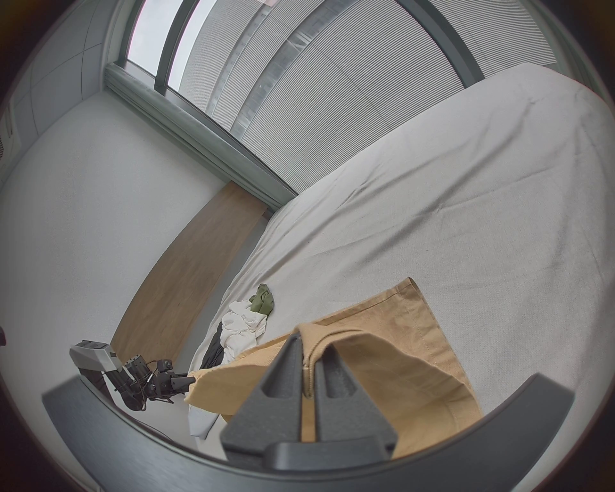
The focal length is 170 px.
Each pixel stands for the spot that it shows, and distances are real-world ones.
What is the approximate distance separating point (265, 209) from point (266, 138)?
0.554m

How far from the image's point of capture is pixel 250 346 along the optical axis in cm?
38.7

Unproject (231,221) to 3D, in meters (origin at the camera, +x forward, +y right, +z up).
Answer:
(1.143, -0.549, 0.186)

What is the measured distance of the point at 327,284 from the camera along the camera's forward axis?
13.90 inches

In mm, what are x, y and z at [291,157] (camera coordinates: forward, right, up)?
(1085, -110, 634)

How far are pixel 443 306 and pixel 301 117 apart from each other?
1118 millimetres

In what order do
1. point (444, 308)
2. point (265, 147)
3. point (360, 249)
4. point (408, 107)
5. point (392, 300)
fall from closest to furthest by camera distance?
point (444, 308) < point (392, 300) < point (360, 249) < point (408, 107) < point (265, 147)

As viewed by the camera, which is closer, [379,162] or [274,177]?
[379,162]

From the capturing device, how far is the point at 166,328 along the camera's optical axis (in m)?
0.707

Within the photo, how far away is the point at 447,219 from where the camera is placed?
213 mm

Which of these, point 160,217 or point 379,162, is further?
point 160,217

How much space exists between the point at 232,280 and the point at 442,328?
1.091m

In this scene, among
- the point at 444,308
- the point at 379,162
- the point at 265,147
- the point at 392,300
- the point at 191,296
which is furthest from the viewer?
the point at 265,147

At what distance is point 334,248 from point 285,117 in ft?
3.145

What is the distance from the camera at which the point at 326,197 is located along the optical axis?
70.1 cm

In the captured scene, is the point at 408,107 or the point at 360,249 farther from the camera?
the point at 408,107

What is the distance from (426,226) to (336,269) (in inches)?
7.82

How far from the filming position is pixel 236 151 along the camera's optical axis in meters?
1.020

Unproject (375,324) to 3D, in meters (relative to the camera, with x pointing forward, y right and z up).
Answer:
(0.214, 0.098, -0.110)

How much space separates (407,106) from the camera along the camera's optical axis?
0.604 metres

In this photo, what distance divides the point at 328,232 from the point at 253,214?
947 mm

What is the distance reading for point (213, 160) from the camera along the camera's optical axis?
3.453 feet

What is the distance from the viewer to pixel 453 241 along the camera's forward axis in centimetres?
18.9
